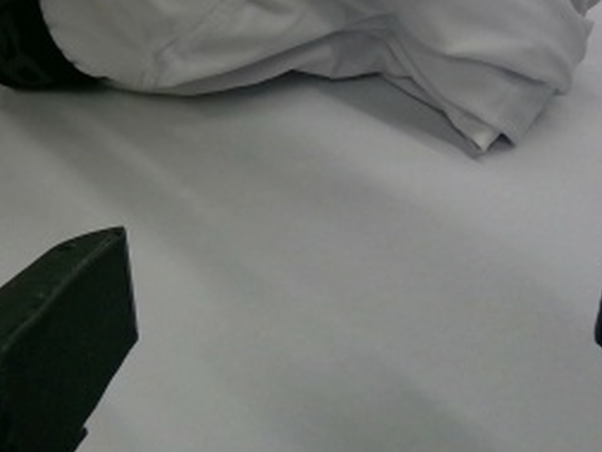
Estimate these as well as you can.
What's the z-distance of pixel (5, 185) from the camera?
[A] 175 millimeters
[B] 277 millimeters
[A] 175 millimeters
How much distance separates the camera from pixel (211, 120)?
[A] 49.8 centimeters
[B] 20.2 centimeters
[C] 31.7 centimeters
[B] 20.2 centimeters
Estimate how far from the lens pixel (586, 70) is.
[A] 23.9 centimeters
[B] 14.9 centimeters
[A] 23.9 centimeters
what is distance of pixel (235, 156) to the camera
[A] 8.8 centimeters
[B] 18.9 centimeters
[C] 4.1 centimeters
[B] 18.9 centimeters
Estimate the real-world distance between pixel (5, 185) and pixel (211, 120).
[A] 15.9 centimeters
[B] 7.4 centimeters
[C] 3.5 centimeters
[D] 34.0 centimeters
[B] 7.4 centimeters
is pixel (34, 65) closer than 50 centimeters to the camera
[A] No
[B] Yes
[B] Yes
